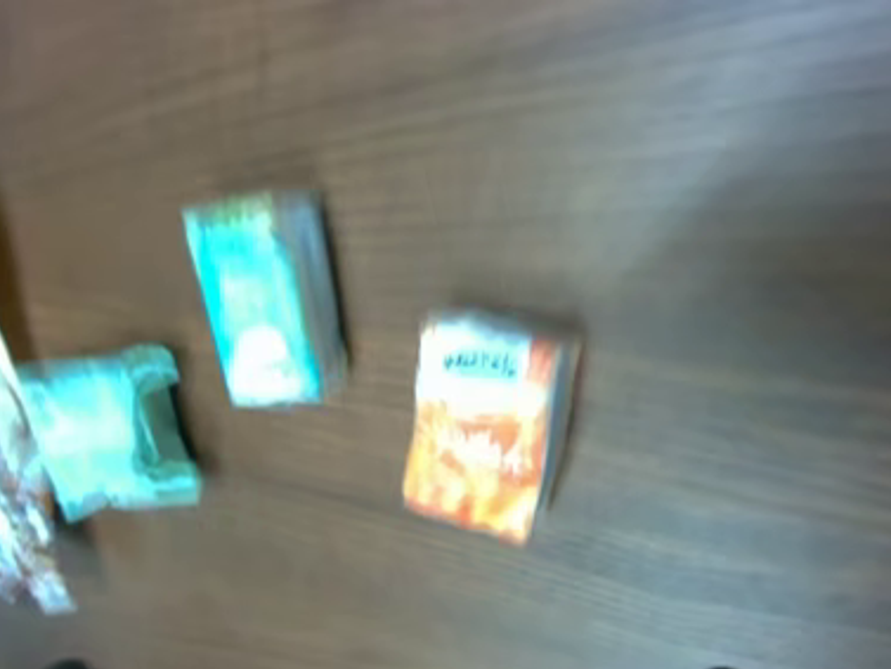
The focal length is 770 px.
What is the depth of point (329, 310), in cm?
29.8
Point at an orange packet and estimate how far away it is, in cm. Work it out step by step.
Pixel: (495, 362)
Opposite edges: (417, 412), (561, 439)
Size in pixels = √((561 − 417)² + (439 − 412)²) = 147 px
Real size ≈ 5.2 cm
Distance = focal length × real size ÷ size in pixels = 770 × 5.2 ÷ 147 = 27.2 cm
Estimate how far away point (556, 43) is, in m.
0.24
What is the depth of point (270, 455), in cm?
35.6
